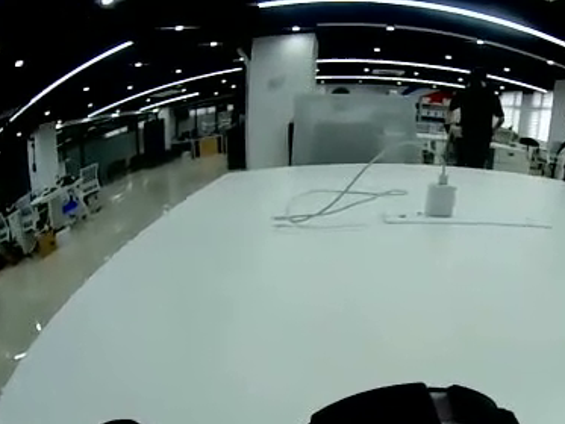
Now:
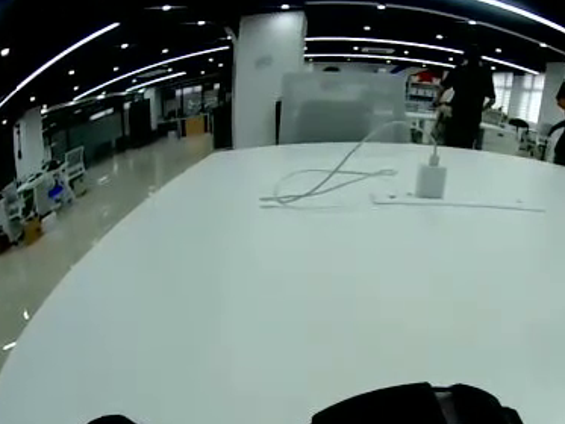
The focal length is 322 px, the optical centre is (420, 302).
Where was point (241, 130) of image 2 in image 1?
[254, 151]
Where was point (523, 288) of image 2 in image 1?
[532, 302]
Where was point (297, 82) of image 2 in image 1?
[309, 104]
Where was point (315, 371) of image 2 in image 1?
[323, 382]
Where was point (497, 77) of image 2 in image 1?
[506, 97]
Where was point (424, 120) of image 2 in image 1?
[436, 141]
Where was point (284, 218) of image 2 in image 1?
[295, 236]
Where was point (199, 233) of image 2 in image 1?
[212, 250]
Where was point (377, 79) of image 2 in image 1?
[388, 101]
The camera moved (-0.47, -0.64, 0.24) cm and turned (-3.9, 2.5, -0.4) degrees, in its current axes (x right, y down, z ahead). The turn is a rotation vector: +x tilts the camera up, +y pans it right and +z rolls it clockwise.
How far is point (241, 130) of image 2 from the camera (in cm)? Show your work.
In image 1: (254, 151)
Lens distortion: too large to triangulate
Estimated depth ≈ 339.5 cm
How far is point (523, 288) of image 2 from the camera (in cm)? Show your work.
In image 1: (532, 302)
Lens distortion: small
With the camera's turn undone = (532, 302) rotated by (3.9, -2.5, 0.4) degrees = (517, 281)
Shift in y = 281 - 288 = -7 px, too small to triangulate
Estimated depth ≈ 30.0 cm
